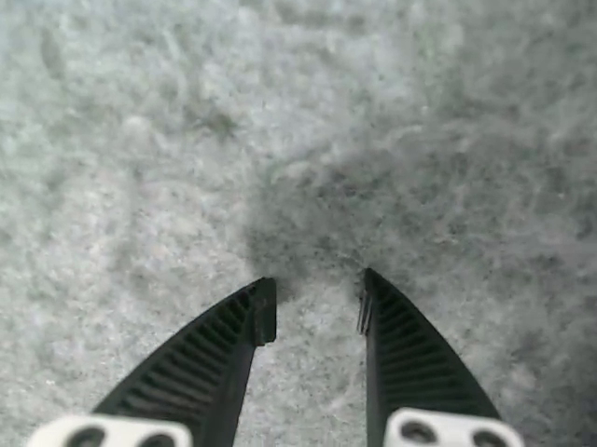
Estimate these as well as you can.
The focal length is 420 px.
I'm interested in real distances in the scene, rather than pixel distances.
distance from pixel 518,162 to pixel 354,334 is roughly 8.1 centimeters
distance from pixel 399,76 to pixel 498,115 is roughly 3.1 centimeters
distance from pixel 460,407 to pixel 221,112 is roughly 10.0 centimeters
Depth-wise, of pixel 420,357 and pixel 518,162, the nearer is pixel 420,357.
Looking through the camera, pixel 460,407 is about 8.1 centimeters away.
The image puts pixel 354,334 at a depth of 15.7 centimeters.
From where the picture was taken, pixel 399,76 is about 12.0 centimeters away.
